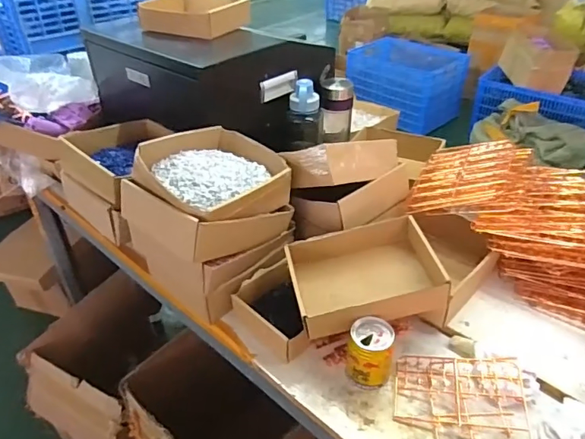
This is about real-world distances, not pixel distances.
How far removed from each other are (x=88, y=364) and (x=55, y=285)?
1.251 ft

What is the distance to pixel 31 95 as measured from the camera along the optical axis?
964 mm

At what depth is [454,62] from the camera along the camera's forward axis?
92.00 inches

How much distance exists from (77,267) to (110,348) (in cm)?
36.8

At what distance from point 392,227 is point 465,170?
23.5 centimetres

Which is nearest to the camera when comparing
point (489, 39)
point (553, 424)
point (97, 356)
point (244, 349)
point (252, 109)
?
point (553, 424)

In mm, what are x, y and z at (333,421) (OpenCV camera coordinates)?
(55, 271, 612)

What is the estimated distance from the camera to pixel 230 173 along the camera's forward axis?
29.45 inches

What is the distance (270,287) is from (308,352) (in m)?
0.127

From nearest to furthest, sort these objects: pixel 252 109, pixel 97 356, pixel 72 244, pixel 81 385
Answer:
1. pixel 252 109
2. pixel 81 385
3. pixel 97 356
4. pixel 72 244

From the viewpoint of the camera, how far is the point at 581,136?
1.850m

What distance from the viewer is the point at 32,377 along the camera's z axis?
3.556 ft

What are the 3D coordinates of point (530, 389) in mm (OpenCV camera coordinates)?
(319, 228, 611)

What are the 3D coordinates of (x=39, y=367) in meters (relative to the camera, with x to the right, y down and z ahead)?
(-0.594, 0.348, 1.072)

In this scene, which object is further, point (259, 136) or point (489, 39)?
point (489, 39)

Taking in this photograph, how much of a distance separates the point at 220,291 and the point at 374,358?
0.852 ft

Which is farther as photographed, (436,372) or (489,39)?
(489,39)

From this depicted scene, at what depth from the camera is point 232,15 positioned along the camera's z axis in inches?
37.34

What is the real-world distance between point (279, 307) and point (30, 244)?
1.123 metres

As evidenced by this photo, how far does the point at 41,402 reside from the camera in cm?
110.0

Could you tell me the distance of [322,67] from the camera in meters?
0.988

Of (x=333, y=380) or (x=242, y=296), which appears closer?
(x=333, y=380)

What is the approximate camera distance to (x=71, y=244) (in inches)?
56.76
